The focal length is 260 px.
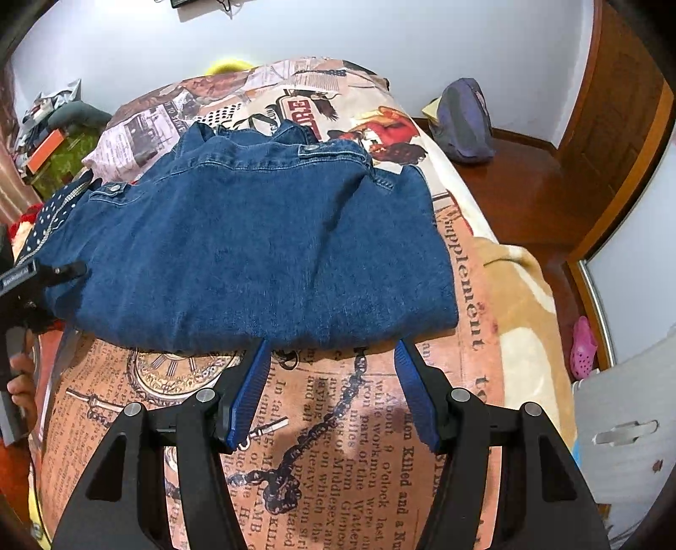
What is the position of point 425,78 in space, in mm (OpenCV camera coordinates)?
(501, -1052, 989)

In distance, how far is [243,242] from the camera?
0.192 metres

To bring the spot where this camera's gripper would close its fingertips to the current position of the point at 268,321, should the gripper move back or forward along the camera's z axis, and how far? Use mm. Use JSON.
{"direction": "forward", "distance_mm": 39}

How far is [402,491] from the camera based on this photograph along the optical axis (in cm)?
12.5

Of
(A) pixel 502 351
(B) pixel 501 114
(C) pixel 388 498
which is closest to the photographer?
(C) pixel 388 498

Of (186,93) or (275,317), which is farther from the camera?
(186,93)

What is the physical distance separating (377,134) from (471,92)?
1060 millimetres

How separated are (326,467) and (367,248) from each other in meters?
0.158

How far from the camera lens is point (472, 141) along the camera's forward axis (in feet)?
3.245

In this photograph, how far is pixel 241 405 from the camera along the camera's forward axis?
7.4cm

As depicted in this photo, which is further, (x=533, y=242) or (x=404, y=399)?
(x=533, y=242)

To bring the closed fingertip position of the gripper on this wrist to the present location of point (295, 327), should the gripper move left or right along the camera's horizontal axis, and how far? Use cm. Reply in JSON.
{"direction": "left", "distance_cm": 2.3}

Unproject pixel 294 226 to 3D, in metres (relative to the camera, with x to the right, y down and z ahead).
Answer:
(-0.027, -0.040, 0.194)

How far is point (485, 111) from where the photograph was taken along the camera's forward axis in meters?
0.940

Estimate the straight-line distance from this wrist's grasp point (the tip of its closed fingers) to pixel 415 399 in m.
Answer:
0.054

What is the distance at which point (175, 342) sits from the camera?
165mm

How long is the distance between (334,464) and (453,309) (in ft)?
0.442

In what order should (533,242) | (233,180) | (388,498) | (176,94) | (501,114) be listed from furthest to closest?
(501,114) → (533,242) → (176,94) → (233,180) → (388,498)

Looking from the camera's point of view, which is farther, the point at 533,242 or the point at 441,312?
the point at 533,242

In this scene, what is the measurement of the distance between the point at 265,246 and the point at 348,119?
329mm

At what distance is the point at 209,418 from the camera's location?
0.066 meters

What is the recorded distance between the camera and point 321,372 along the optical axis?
18.3 cm

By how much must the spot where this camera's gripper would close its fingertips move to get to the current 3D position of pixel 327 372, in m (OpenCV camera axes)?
(-0.003, 0.031, 0.054)

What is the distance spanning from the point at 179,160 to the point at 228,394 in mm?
277

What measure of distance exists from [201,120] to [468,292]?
1.977ft

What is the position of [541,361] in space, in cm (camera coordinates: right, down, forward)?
(16.9, 6.4, 14.9)

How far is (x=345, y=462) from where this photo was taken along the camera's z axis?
0.471 ft
